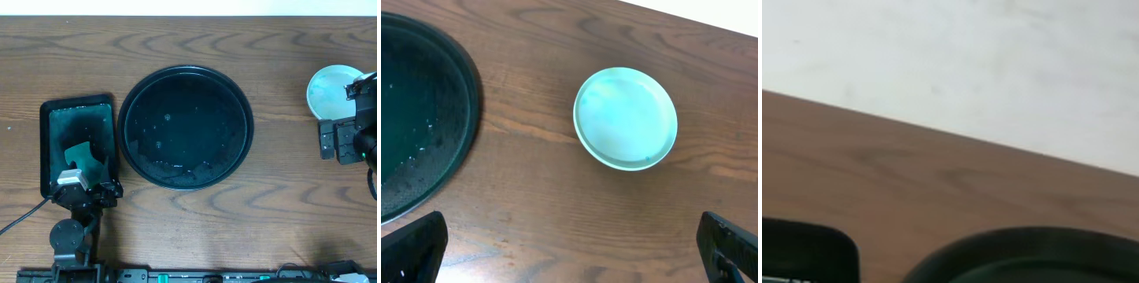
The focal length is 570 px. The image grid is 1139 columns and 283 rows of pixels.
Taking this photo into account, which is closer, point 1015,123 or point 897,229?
point 897,229

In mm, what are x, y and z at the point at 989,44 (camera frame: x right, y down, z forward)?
(37, -96, 594)

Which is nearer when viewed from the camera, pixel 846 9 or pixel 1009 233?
pixel 1009 233

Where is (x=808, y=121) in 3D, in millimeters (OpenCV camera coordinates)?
(-144, -20, 564)

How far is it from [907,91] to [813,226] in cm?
29.8

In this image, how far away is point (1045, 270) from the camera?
42.3cm

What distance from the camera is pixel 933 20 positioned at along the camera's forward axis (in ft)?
1.91

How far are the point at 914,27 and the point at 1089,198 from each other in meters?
0.24

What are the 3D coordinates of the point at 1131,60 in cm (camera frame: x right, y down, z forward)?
(17.8, -7.9, 60.6)

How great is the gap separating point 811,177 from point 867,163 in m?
0.06

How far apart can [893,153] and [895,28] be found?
0.423ft

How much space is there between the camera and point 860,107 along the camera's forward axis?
2.027 feet

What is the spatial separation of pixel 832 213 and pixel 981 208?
13.6cm

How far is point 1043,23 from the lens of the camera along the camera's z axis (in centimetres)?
58.6

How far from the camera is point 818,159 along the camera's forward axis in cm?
50.0

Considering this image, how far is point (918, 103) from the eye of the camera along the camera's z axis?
618mm

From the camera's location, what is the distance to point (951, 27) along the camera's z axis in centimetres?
58.5

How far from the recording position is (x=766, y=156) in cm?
48.2

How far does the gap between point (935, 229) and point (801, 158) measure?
14.1cm

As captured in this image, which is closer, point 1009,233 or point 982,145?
point 1009,233

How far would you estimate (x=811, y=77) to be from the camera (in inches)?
23.77
